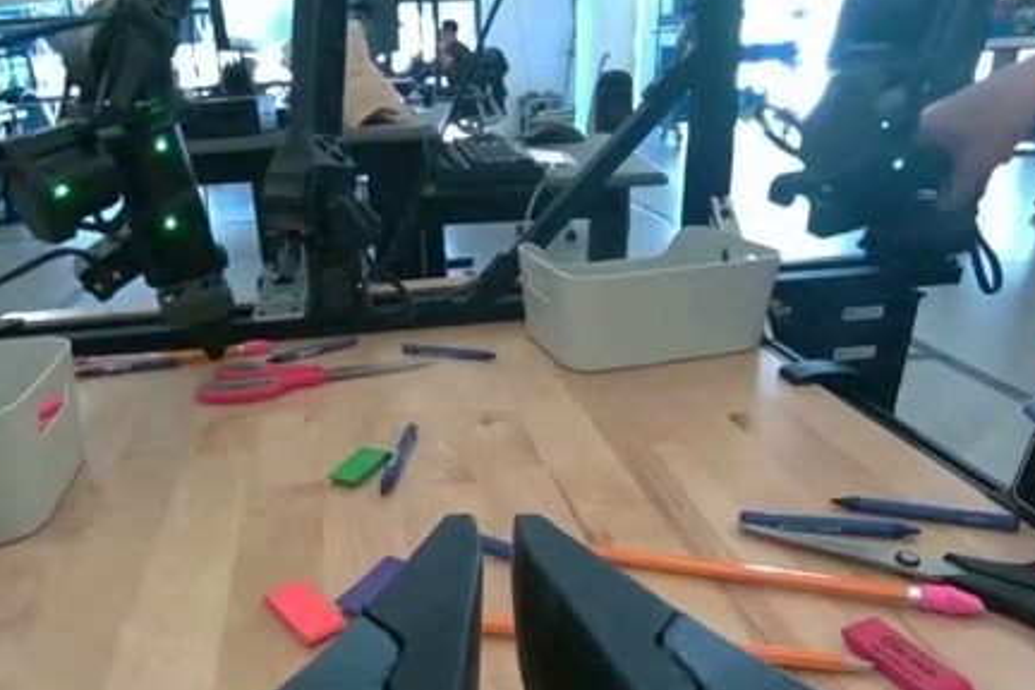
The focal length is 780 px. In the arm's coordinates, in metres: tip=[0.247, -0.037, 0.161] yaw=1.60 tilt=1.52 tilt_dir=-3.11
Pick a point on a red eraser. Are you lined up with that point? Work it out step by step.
Red eraser: pixel (928, 679)
Where the gripper would land if lowered straight down: below the picture
Offset right in the picture: about 0.180 m
Offset up in the picture: about 0.150 m
Picture right, in the arm's axes = (cos(yaw), sin(yaw)) = (cos(1.60), sin(1.60)) = (-0.029, 1.000)
Picture up, in the arm's axes = (-sin(yaw), cos(yaw)) = (-1.000, -0.029)
Move = offset right * picture right + offset up * picture up = 0.180 * (-0.029, 1.000) + 0.150 * (-1.000, -0.029) = (-0.155, 0.176) m
Goal = tip + move = (0.247, -0.037) + (-0.155, 0.176) = (0.092, 0.139) m
Distance to move = sqrt((-0.155)^2 + 0.176^2) = 0.235 m
Lined up (within 0.02 m)? 0.235 >= 0.02, so no
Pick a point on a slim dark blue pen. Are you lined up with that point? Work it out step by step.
Slim dark blue pen: pixel (410, 427)
Where the gripper would land if lowered straight down: below the picture
Offset right in the picture: about -0.031 m
Offset up in the picture: about 0.409 m
Picture right, in the arm's axes = (cos(yaw), sin(yaw)) = (cos(1.60), sin(1.60)) = (-0.029, 1.000)
Picture up, in the arm's axes = (-sin(yaw), cos(yaw)) = (-1.000, -0.029)
Move = offset right * picture right + offset up * picture up = -0.031 * (-0.029, 1.000) + 0.409 * (-1.000, -0.029) = (-0.408, -0.043) m
Goal = tip + move = (0.247, -0.037) + (-0.408, -0.043) = (-0.161, -0.080) m
Distance to move = sqrt((-0.408)^2 + (-0.043)^2) = 0.410 m
Lined up (within 0.02 m)? 0.410 >= 0.02, so no
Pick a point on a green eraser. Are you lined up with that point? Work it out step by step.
Green eraser: pixel (367, 458)
Where the gripper would land if lowered straight down: below the picture
Offset right in the picture: about -0.058 m
Offset up in the picture: about 0.362 m
Picture right, in the arm's axes = (cos(yaw), sin(yaw)) = (cos(1.60), sin(1.60)) = (-0.029, 1.000)
Picture up, in the arm's axes = (-sin(yaw), cos(yaw)) = (-1.000, -0.029)
Move = offset right * picture right + offset up * picture up = -0.058 * (-0.029, 1.000) + 0.362 * (-1.000, -0.029) = (-0.360, -0.068) m
Goal = tip + move = (0.247, -0.037) + (-0.360, -0.068) = (-0.113, -0.105) m
Distance to move = sqrt((-0.360)^2 + (-0.068)^2) = 0.366 m
Lined up (within 0.02 m)? 0.366 >= 0.02, so no
